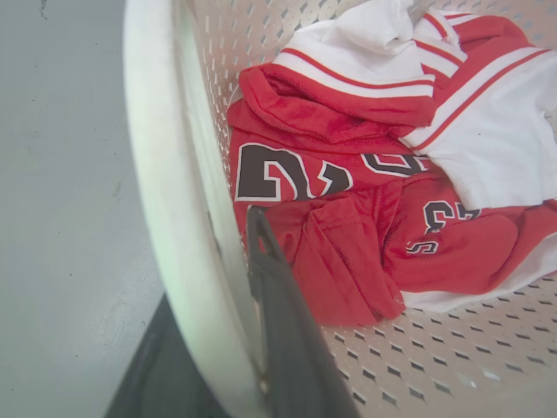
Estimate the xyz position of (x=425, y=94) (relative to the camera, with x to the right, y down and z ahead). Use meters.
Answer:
(0.094, -0.074, 0.192)

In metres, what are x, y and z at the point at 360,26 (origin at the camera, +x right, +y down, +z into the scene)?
(0.053, -0.120, 0.190)

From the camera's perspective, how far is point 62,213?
19.6cm

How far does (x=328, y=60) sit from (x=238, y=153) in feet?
0.298

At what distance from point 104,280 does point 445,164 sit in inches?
10.01

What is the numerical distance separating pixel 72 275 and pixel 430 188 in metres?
0.266

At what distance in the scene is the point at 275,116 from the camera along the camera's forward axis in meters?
0.197

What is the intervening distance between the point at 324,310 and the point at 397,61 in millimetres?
173

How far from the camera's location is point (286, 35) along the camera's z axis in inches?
7.83

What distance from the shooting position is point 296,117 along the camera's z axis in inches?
7.79

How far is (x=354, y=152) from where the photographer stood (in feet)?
0.712

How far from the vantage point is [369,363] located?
6.29 inches

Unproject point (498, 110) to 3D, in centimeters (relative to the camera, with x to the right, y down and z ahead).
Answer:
(15.0, -6.8, 20.9)

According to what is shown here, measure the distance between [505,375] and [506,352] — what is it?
0.020 m

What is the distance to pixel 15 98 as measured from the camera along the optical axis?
193 millimetres

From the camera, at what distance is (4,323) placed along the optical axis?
0.187m

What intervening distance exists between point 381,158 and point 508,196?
8.4cm

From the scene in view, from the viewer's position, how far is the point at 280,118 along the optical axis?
197mm
